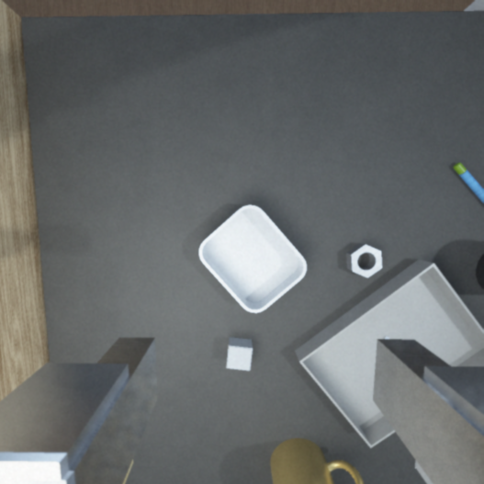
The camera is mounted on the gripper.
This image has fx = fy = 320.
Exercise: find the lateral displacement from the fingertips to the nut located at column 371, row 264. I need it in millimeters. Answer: Roughly 174mm to the right.
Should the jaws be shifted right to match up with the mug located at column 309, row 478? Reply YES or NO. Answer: YES.
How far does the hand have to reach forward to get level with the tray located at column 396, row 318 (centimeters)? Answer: 32.4cm in the pointing direction.
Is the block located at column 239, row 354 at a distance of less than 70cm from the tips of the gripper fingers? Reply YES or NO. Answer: YES.
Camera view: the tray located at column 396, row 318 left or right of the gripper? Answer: Right for the tray located at column 396, row 318.
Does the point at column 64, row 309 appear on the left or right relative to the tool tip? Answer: Left, that's it.
